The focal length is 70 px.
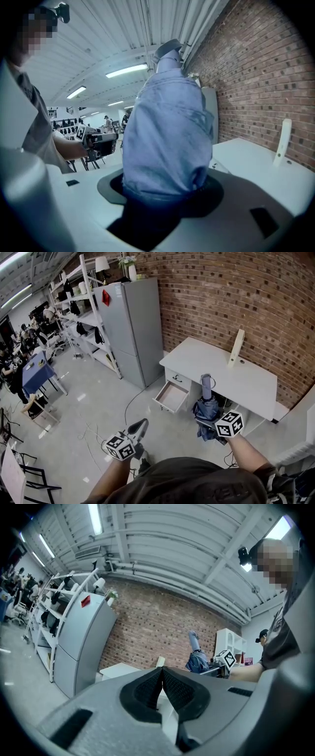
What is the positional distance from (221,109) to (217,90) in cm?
33.4

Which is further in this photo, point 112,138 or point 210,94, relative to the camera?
point 210,94

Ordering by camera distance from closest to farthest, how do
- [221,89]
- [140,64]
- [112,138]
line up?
[112,138] → [221,89] → [140,64]

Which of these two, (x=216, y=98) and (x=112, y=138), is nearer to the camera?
(x=112, y=138)

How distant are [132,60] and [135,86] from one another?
80.69 inches

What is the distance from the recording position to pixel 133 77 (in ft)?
8.961

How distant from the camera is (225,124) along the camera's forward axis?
963 mm

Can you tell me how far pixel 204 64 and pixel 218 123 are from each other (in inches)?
47.67

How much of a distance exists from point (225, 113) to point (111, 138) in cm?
143.2

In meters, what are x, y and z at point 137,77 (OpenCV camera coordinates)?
(-0.896, -2.141, 2.817)

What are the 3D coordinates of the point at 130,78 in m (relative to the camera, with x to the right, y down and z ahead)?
(-1.228, -2.083, 2.756)

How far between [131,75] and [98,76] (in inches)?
49.63

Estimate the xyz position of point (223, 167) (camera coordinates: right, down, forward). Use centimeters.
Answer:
(57.6, 37.3, 48.7)

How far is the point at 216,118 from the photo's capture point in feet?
3.461

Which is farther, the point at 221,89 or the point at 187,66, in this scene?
the point at 187,66

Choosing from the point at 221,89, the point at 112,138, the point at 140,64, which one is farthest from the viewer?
the point at 140,64

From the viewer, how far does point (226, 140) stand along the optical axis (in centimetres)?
97.1

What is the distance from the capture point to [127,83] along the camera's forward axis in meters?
3.211

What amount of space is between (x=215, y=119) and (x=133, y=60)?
262.6 centimetres

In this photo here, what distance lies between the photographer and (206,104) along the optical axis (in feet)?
3.334

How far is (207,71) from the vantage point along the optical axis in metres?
1.074

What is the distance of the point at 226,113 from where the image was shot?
92.0 cm

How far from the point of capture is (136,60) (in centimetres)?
176.2
